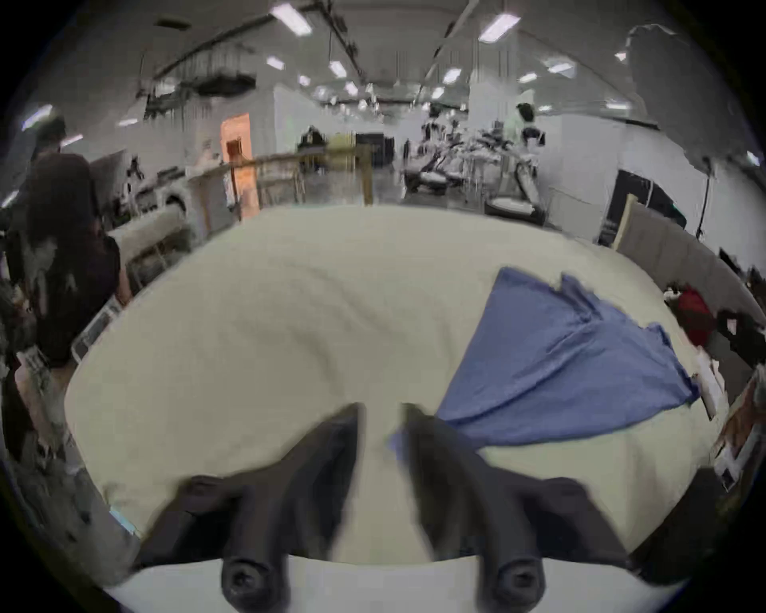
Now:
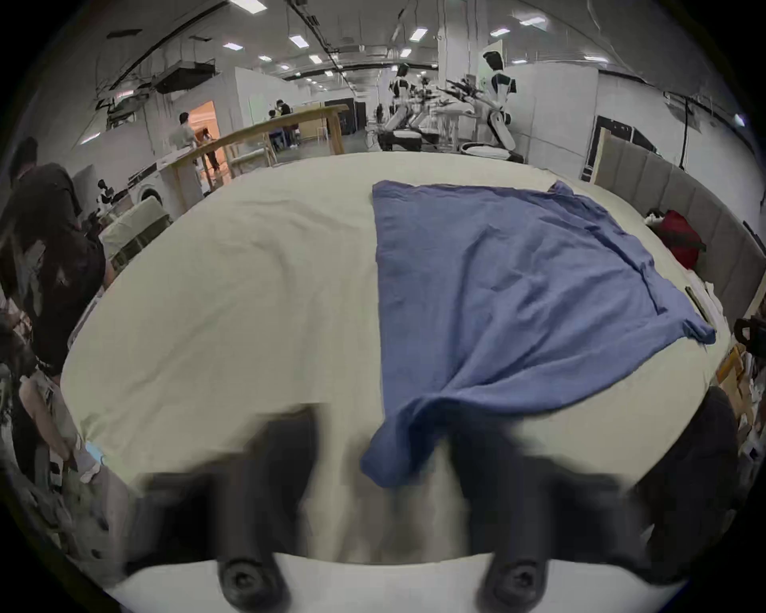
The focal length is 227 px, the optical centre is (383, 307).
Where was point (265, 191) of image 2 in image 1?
[304, 238]
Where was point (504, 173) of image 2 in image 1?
[547, 248]
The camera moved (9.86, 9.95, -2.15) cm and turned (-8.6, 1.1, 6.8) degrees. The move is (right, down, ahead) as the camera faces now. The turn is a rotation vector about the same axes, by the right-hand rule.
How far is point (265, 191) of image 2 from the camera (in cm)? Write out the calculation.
In image 1: (304, 238)
Lens distortion: too large to triangulate
Depth by eye ≈ 55.1 cm
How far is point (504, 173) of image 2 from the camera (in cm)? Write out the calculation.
In image 1: (547, 248)
Lens distortion: too large to triangulate
Depth by eye ≈ 60.9 cm
